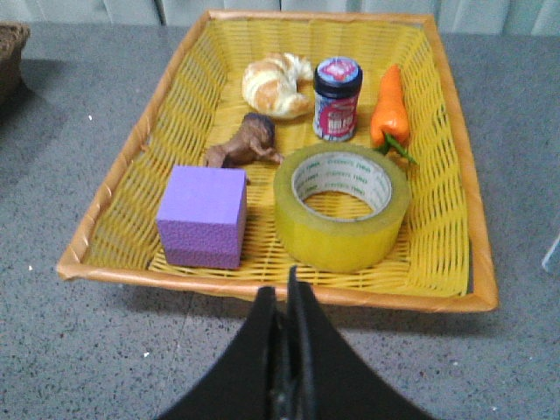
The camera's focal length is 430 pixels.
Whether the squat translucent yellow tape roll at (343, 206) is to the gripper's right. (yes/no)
Yes.

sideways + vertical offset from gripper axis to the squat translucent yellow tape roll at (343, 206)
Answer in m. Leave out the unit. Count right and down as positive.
(0.057, 0.076)

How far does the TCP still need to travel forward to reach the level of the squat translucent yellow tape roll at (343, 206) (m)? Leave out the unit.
0.277

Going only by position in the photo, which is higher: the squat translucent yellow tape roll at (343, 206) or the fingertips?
The squat translucent yellow tape roll at (343, 206).

